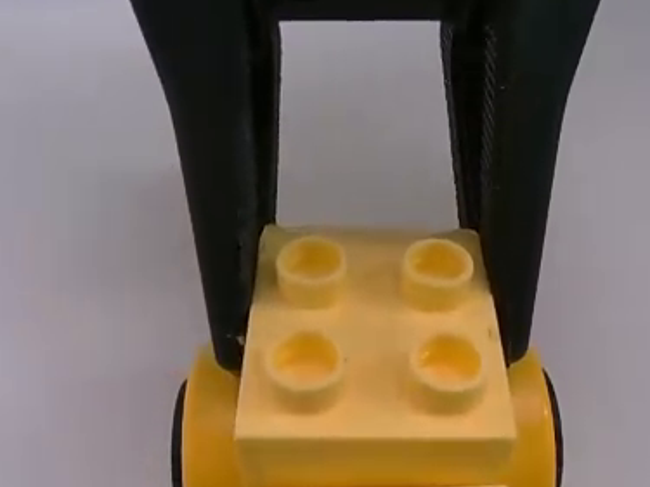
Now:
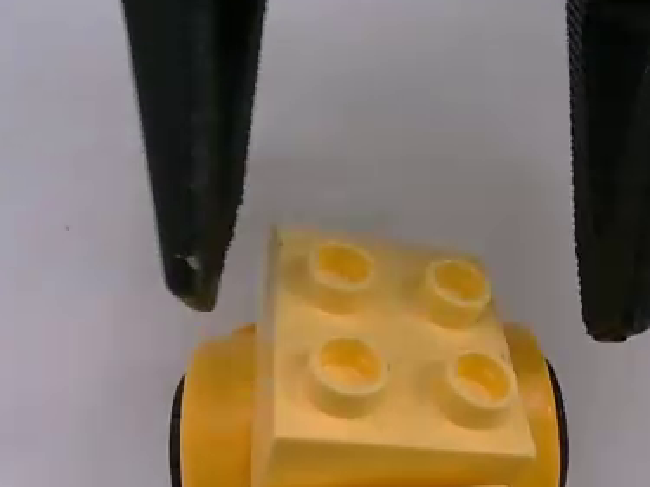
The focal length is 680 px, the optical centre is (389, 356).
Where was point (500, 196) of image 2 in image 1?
[404, 177]
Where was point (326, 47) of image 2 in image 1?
hidden
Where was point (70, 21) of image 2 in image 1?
out of view
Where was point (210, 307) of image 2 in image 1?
moved
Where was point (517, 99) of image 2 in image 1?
[425, 92]
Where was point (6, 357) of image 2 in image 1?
out of view
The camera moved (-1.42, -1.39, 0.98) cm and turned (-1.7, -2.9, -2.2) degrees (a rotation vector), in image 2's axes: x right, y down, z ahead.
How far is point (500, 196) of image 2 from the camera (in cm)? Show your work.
Match in image 1: (404, 177)
Lens distortion: small
With the camera's turn undone = (404, 177) rotated by (1.7, 2.9, 2.2) degrees = (446, 156)
Parallax in x = 446 - 500 = -54 px
Pixels from centre = 446 - 389 = 57 px
Depth = (focal length * move right - pixels from centre * move ahead) / parallax = (680 * (-1.42) - 57 * 0.98) / (-54) = (-965.6 - 55.86) / (-54) = -1021.46 / (-54) = 18.9 cm
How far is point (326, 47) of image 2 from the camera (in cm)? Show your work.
Match in image 1: hidden, so can't triangulate
Estimated depth ≈ 24.5 cm
